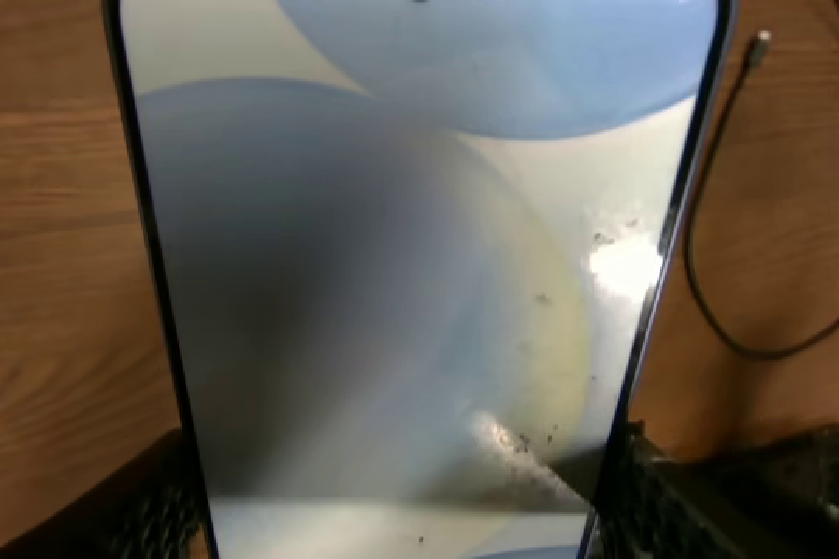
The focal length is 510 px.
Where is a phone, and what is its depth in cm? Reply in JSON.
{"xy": [414, 157], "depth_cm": 6.6}
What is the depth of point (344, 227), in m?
0.070
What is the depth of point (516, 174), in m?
0.067
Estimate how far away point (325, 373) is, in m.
0.082
